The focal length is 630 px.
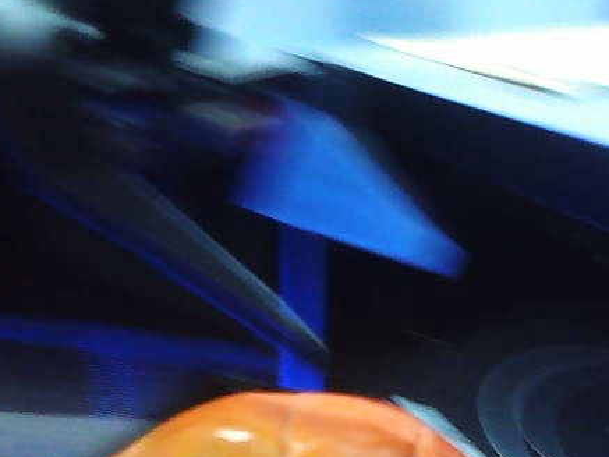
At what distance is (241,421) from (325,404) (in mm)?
12

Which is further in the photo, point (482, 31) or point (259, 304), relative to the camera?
point (482, 31)

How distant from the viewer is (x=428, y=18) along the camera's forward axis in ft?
2.003

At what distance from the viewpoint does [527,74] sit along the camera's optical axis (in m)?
0.275

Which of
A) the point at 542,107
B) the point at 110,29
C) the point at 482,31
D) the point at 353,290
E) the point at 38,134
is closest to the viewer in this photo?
the point at 38,134

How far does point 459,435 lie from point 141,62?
11.70 inches

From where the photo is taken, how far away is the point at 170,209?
0.439ft

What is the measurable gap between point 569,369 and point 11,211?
0.400m

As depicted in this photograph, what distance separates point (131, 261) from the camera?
14.3 cm

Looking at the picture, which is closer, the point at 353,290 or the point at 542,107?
the point at 542,107

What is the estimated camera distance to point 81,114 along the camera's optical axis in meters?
0.136

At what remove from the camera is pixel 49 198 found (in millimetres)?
131

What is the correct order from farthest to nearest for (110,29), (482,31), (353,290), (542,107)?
(482,31) → (353,290) → (542,107) → (110,29)

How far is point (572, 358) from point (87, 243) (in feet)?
1.313

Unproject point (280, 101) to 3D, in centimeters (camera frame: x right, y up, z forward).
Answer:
(-0.8, 4.4, 22.0)

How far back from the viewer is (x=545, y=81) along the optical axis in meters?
0.263

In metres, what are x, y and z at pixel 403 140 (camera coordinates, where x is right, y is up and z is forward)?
(0.045, 0.040, 0.284)

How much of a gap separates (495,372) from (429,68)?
233mm

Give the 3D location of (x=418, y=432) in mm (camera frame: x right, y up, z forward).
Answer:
(14, -25, 78)

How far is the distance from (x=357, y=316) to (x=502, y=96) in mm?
227

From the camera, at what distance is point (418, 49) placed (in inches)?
13.62

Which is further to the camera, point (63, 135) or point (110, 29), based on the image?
point (110, 29)

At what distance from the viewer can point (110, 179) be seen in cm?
13.2
